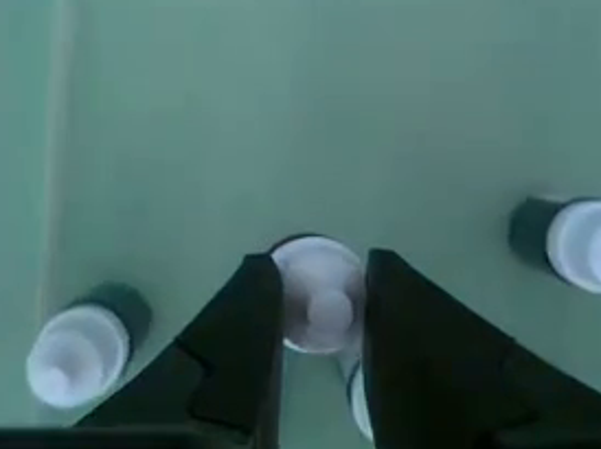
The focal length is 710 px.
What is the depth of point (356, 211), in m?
0.172
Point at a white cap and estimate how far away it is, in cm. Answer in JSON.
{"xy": [75, 362], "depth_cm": 13.8}
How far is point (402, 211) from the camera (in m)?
0.171
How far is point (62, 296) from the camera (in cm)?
17.4
